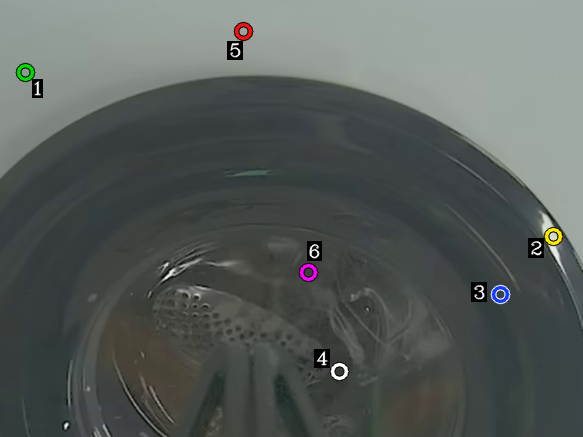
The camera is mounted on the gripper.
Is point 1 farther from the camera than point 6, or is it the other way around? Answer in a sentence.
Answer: It's point 6.
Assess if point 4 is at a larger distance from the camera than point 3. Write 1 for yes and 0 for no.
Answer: 1
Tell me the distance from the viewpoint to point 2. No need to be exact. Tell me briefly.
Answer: 16 inches.
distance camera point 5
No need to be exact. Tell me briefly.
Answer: Maybe 16 inches.
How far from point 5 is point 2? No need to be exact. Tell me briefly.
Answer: About 8 inches.
